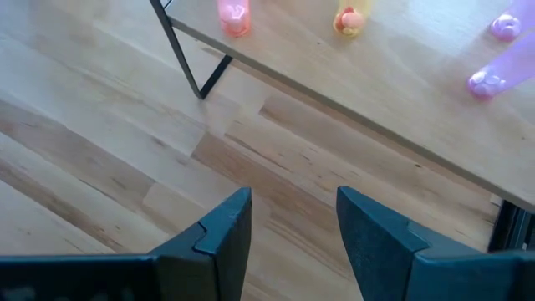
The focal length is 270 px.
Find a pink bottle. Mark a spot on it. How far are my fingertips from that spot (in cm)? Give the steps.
Where the fingertips would meet: at (299, 196), depth ≈ 10.9 cm
Pink bottle: at (235, 16), depth ≈ 19.5 cm
Forward = object depth - fingertip depth = 19.5 - 10.9 = 8.6 cm
Right of the fingertips ≈ -3.8 cm
Down from the fingertips ≈ -11.6 cm
Straight-line distance = √(forward² + right² + down²) = √(8.6² + (-3.8)² + (-11.6)²) = 14.9 cm
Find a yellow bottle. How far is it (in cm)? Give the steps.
Pixel: (355, 22)
Opposite edges: (337, 12), (365, 20)
Size in pixels = √((365 - 337)² + (20 - 12)²) = 29 px
Actual size ≈ 2.2 cm
Depth = focal length · actual size / size in pixels = 270 · 2.2 / 29 = 20.5 cm
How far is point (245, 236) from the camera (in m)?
0.086
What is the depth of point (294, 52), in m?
0.208
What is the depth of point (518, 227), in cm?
31.8
